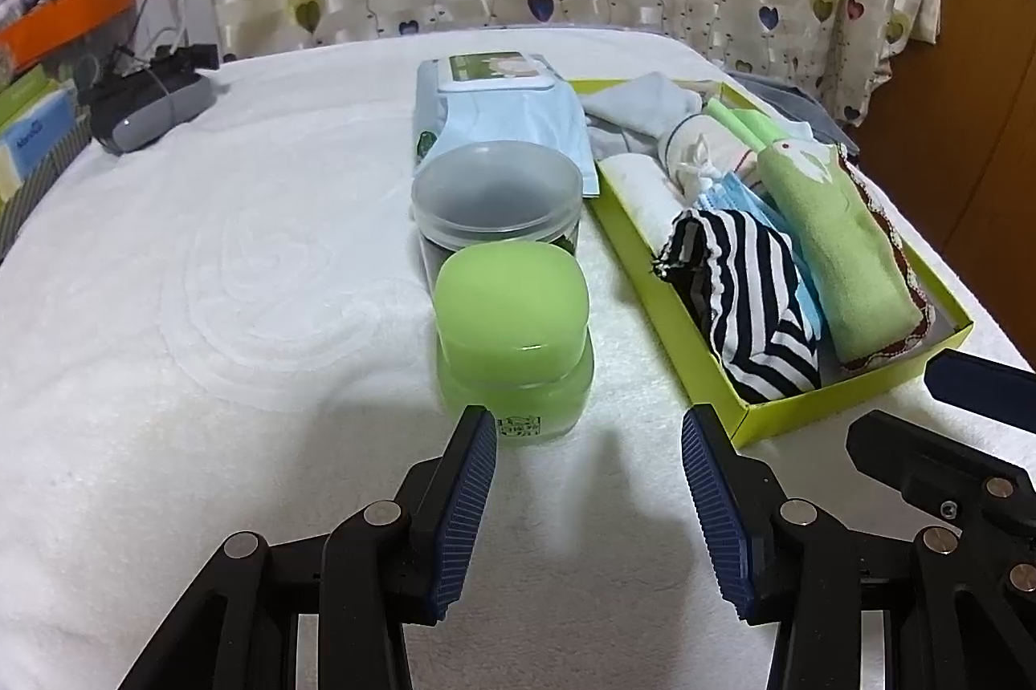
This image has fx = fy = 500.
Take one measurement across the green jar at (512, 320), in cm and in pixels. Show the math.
Real span ≈ 7.0 cm
Edge pixels: (508, 240), (520, 442)
Apparent span = √((520 - 508)² + (442 - 240)²) = 202 px
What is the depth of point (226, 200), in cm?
26.9
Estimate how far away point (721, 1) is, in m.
0.815
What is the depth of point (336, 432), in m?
0.169
